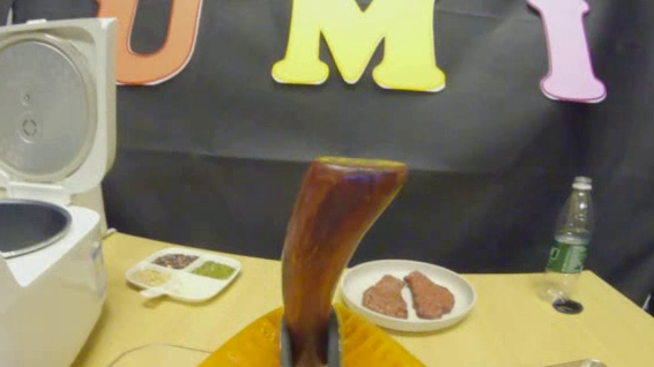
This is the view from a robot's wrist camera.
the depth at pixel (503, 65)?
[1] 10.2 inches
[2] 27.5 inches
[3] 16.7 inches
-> 2
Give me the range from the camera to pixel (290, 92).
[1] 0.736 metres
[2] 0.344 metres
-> 1
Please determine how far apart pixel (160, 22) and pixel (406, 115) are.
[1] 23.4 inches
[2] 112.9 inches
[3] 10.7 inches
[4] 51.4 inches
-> 1
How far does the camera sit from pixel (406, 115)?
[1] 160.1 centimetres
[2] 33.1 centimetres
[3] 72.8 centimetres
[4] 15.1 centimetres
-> 3
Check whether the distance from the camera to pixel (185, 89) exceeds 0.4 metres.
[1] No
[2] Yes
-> 2
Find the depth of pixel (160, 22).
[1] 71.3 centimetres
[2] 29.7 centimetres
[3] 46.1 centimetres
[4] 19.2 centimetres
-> 1
